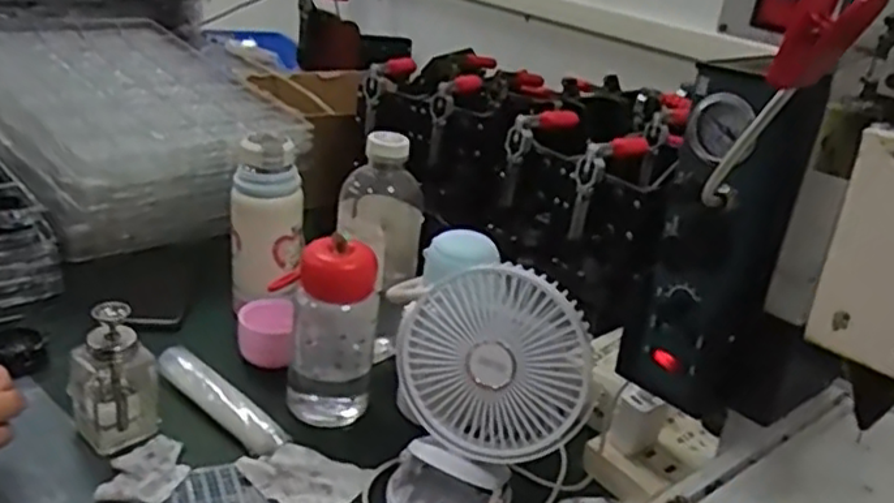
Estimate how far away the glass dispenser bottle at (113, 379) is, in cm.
65.7
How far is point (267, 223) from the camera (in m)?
0.79
